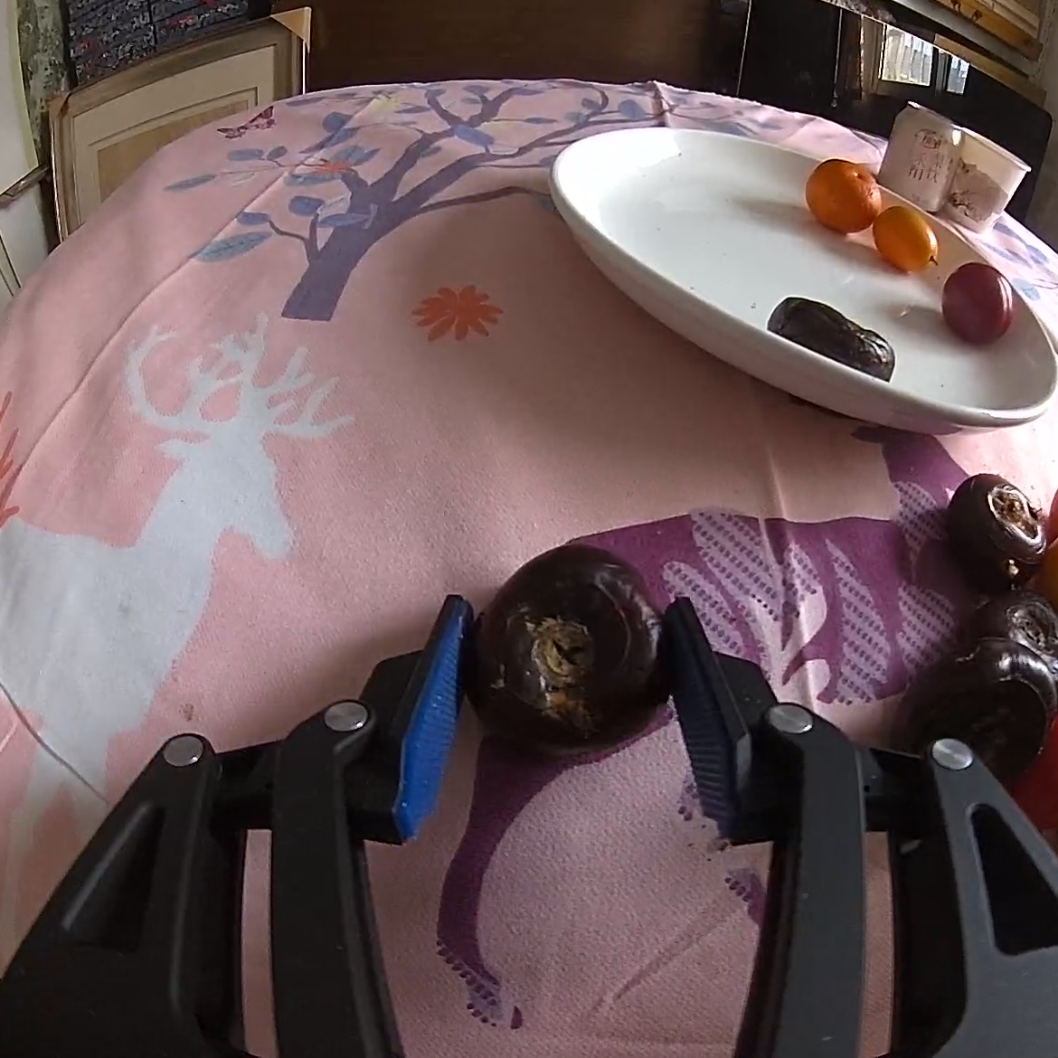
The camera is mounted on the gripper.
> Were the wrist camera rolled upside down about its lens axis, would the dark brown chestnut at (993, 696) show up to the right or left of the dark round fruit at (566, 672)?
left
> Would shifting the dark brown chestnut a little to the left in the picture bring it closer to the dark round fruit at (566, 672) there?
yes
